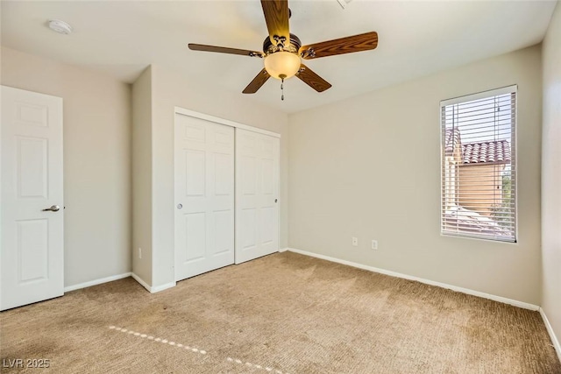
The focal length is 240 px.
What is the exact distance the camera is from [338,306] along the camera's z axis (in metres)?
2.39

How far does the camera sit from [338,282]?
297 cm

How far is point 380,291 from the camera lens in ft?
8.96

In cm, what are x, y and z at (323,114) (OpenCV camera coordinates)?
(69, -116, 390)

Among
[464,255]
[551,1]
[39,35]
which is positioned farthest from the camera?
[464,255]

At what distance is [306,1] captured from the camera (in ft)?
5.75

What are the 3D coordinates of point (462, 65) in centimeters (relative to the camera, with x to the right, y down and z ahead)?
(196, -132, 264)

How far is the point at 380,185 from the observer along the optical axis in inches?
129

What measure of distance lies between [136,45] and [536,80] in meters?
3.77

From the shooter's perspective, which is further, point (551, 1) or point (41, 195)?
point (41, 195)

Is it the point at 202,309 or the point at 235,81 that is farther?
the point at 235,81

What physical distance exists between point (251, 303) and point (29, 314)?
1.97 m

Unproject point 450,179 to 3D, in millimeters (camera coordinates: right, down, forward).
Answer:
(1928, -79, 2770)

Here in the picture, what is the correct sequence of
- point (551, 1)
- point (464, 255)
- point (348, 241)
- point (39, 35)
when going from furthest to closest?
point (348, 241) → point (464, 255) → point (39, 35) → point (551, 1)

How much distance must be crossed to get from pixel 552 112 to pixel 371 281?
7.50 ft

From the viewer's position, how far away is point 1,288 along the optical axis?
2.24 m

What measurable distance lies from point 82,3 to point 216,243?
2.72 meters

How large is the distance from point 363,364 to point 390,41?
8.56 ft

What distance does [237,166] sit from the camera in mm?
3611

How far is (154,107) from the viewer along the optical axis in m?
2.72

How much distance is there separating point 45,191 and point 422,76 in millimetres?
4303

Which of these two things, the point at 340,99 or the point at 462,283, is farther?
the point at 340,99

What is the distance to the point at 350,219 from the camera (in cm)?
360
